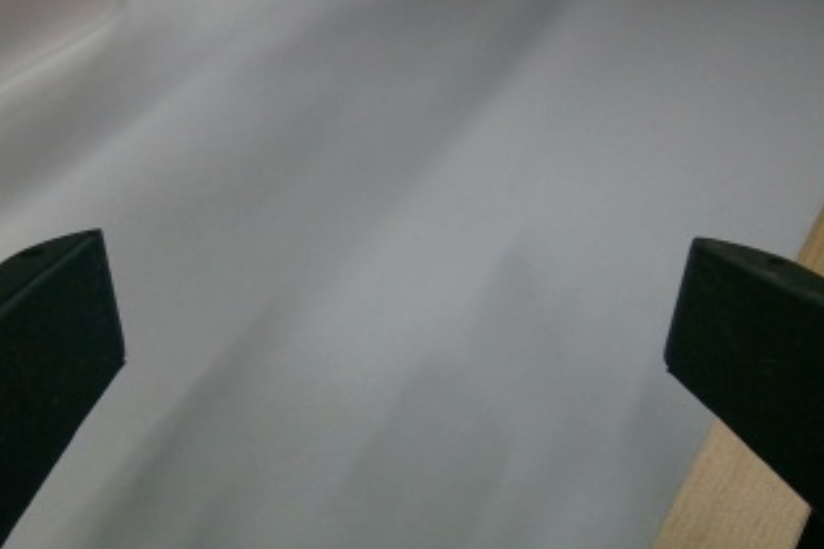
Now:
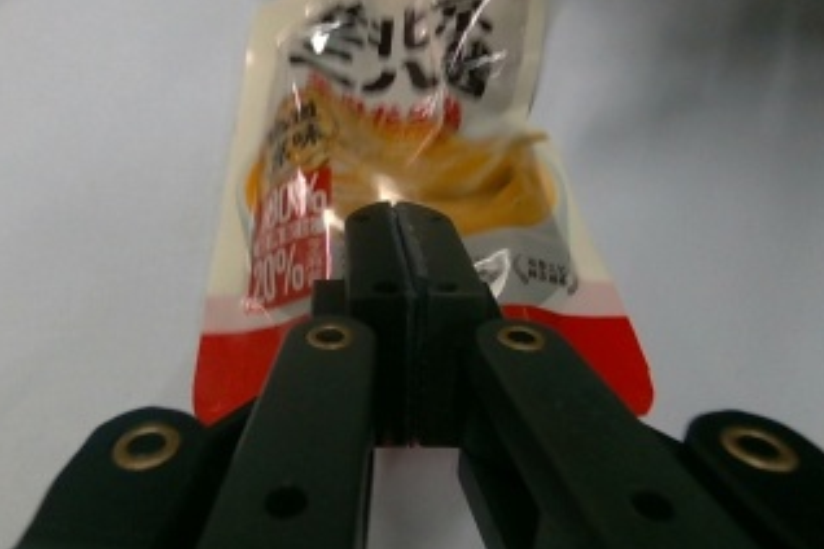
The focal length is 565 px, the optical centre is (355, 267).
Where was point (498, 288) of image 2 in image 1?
out of view
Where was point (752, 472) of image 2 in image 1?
on the gripper
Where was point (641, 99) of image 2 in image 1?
out of view
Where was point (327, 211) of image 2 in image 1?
out of view
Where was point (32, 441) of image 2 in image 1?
[297, 23]
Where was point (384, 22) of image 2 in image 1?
out of view
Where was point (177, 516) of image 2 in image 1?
on the gripper
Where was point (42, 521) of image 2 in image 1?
on the gripper
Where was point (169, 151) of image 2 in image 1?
out of view
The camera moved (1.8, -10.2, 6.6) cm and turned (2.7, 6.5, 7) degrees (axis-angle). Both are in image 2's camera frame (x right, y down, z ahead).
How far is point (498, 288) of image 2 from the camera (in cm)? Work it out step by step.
Match in image 1: out of view, so can't triangulate
Estimated depth ≈ 10.0 cm
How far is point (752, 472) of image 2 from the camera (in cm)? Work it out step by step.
Match in image 1: it moves with the camera, so can't triangulate
Estimated depth ≈ 5.8 cm
